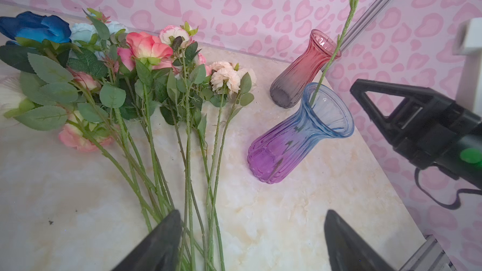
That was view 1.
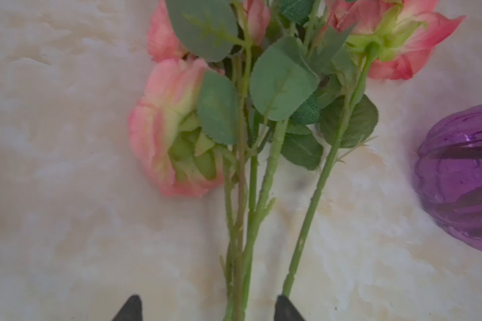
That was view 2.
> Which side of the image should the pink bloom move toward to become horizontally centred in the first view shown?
Right.
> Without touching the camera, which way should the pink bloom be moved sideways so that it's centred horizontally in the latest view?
Right.
